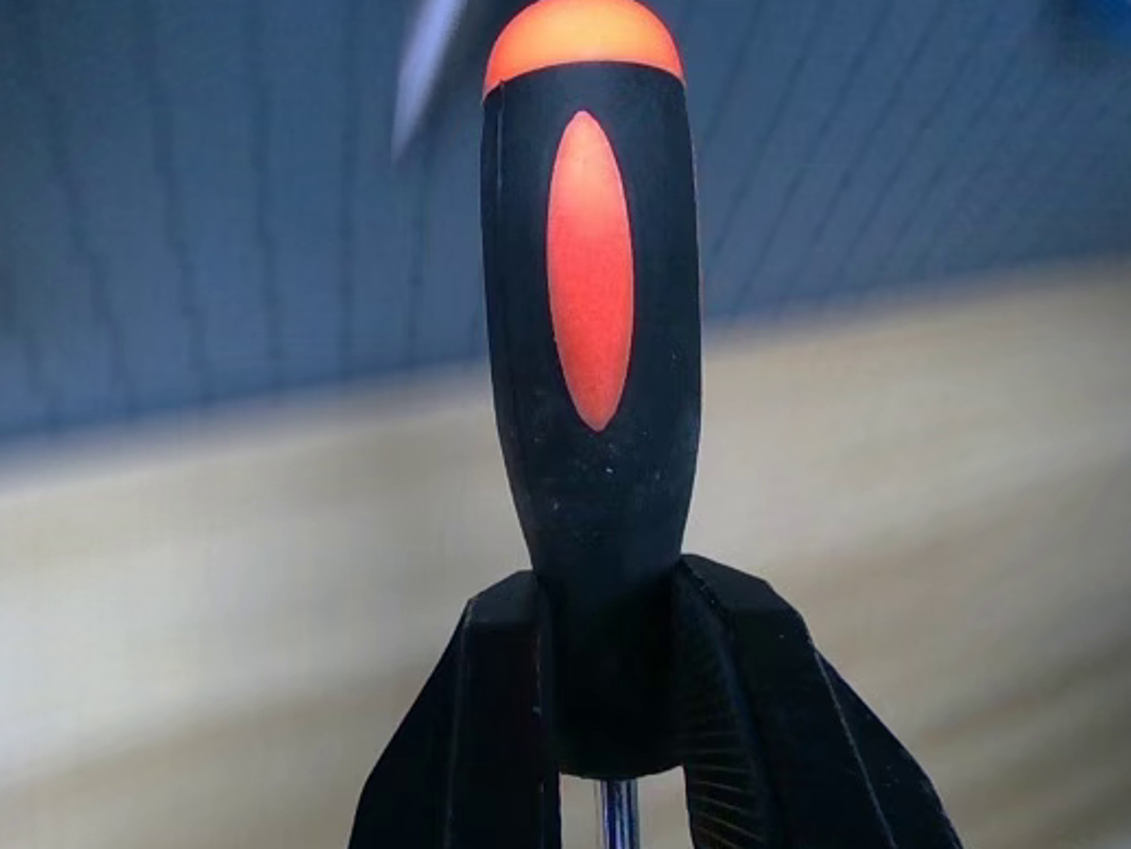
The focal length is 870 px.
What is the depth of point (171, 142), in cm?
22.5
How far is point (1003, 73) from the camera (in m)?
0.31
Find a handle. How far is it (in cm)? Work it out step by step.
Pixel: (592, 363)
Edges: (493, 388), (698, 380)
Size in the image = sqrt((698 - 493)^2 + (388 - 380)^2) = 205 px
True size: about 2.2 cm
Depth = focal length * true size / size in the image = 870 * 2.2 / 205 = 9.3 cm
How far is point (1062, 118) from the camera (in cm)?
34.9
